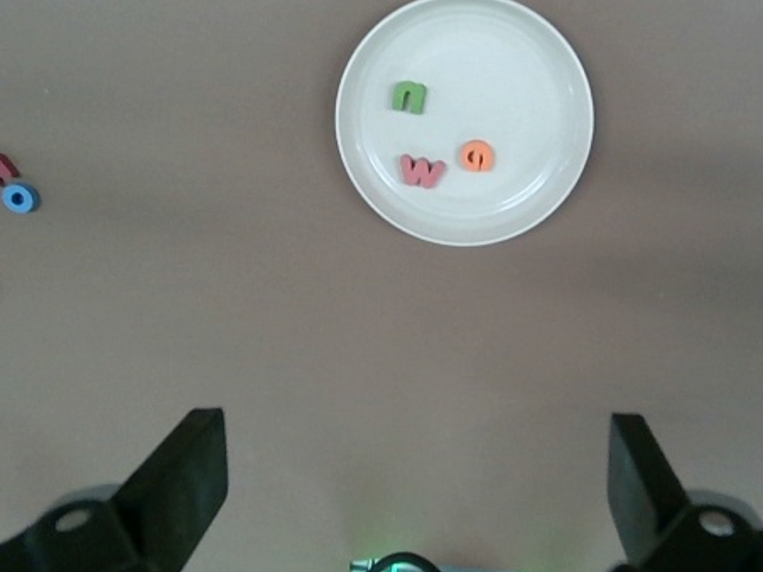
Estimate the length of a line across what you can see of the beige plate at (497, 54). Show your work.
True size ~ 19.8 cm
Opposite edges: (335, 118), (593, 118)
Size in pixels = 593 - 335 = 258 px
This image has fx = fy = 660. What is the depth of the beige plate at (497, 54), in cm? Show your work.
Depth = focal length * true size / size in pixels = 660 * 19.8 / 258 = 50.7 cm
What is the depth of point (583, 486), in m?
0.630
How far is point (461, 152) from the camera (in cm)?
52.7
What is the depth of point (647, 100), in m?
0.519
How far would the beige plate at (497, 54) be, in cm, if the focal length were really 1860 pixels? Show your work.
Depth = focal length * true size / size in pixels = 1860 * 19.8 / 258 = 142.7 cm
